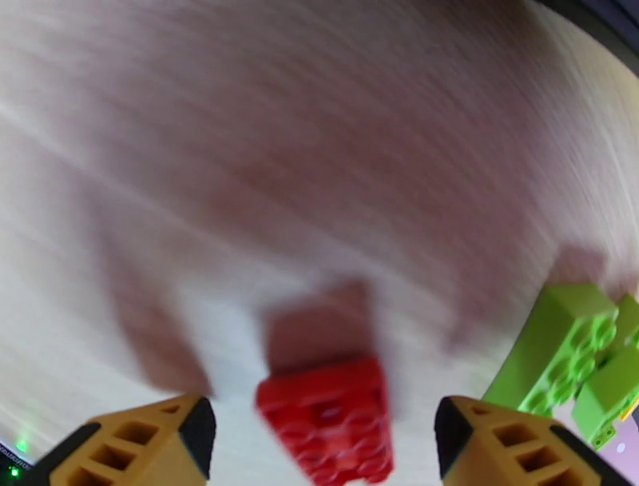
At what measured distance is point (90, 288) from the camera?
71mm

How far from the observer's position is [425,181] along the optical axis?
0.225 ft

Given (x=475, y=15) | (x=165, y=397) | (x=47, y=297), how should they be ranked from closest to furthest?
(x=475, y=15)
(x=47, y=297)
(x=165, y=397)

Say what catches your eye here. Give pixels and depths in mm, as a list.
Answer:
- red lego (323, 416): 81 mm

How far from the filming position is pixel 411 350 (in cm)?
9.4

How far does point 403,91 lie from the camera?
0.059m

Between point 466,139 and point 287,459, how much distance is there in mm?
135

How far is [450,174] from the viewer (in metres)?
0.068

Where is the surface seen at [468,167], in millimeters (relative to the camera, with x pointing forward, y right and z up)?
(68, 33, 18)

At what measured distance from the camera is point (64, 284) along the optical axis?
7.0 cm

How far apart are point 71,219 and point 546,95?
11.8cm

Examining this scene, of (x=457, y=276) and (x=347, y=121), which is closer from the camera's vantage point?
(x=347, y=121)

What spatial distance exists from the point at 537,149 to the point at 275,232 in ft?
0.218

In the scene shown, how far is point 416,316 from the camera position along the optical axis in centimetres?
8.7

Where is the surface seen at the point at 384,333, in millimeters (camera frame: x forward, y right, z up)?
(89, 17, -23)

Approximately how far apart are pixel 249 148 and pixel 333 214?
0.072 ft

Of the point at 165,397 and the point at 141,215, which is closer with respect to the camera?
the point at 141,215

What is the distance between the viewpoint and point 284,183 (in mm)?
65
